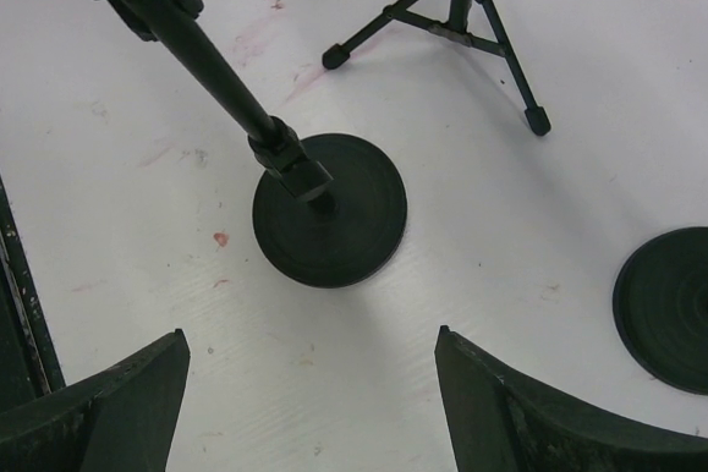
1. What's the remaining forward stroke to the stand at <329, 213>? Answer in millimeters. A rough figure will do.
186 mm.
2. Please check if the fingers are aligned to the stand at <329, 213> within 51 mm. Reply YES or NO.
NO.
3. Determine the left-right offset of the tripod at <451, 29> from the fingertips. Answer in millimeters. A rough figure will do.
99 mm to the right.
4. In the direction the fingers point, how far is the tripod at <451, 29> ahead of the jaws? Answer in millimeters. A rough figure will do.
292 mm.
